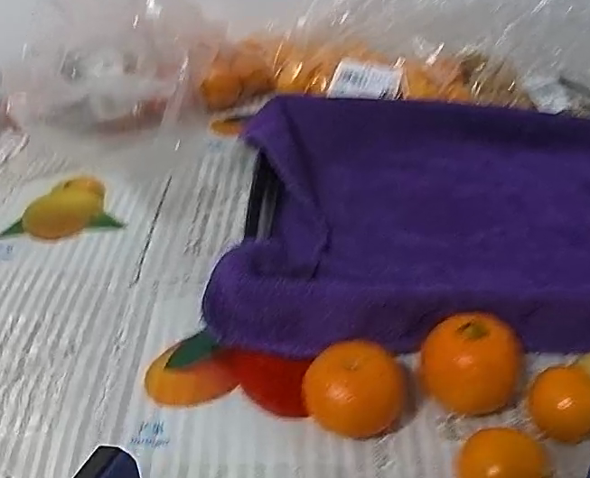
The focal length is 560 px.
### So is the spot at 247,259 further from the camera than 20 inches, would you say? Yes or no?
No.

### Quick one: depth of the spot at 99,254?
12.3 inches.

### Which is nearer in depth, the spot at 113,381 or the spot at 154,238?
The spot at 113,381.

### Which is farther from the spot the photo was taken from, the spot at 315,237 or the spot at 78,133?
The spot at 78,133.

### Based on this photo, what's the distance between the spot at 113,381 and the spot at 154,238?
4.1 inches.

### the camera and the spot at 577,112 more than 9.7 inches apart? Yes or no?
Yes.

